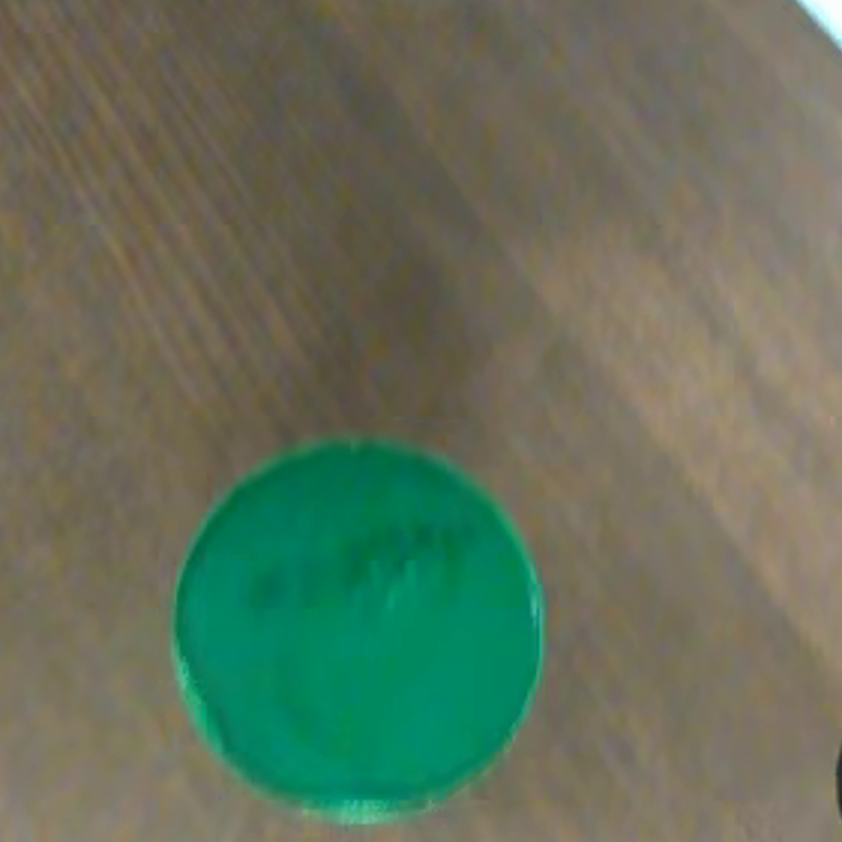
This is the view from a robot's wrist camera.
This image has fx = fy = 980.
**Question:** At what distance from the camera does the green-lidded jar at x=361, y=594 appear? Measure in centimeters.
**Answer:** 17.2 centimeters

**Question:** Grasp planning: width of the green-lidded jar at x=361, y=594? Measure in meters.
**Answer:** 0.064 meters

